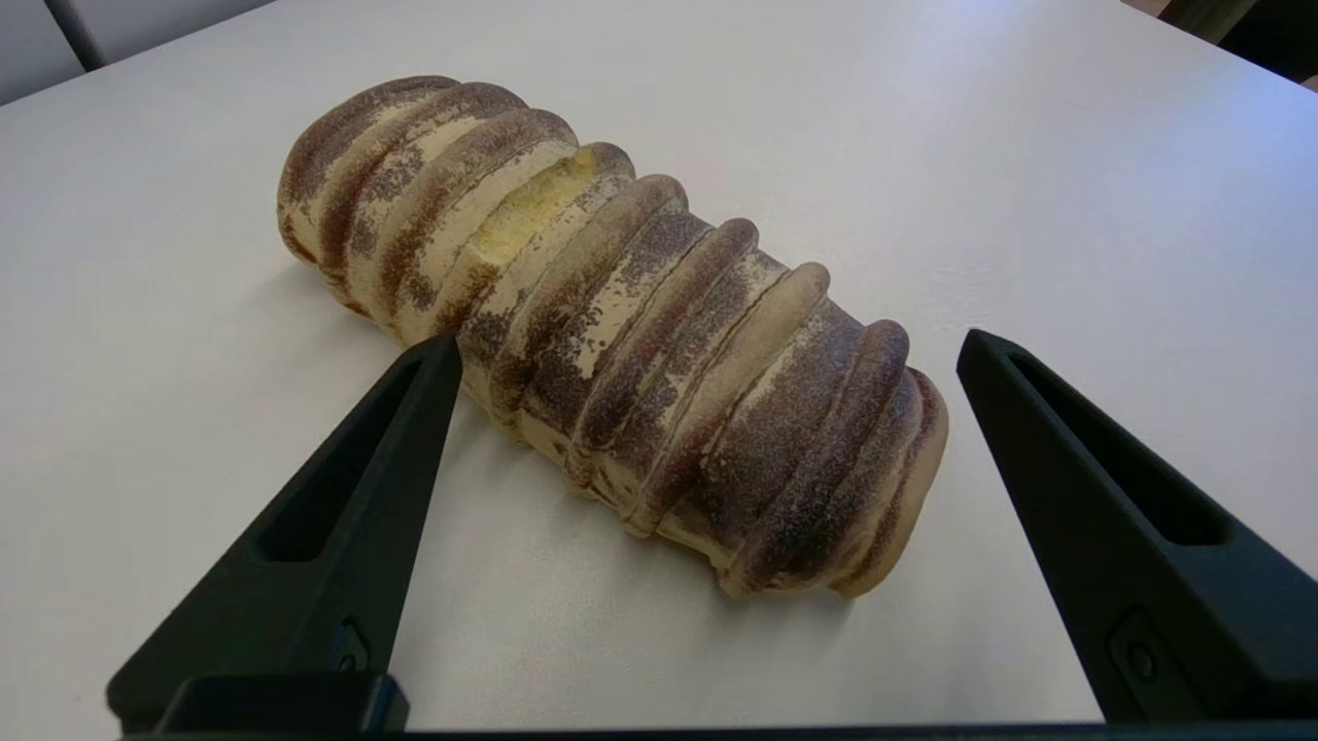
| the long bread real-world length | 148mm |
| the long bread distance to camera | 122mm |
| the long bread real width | 59mm |
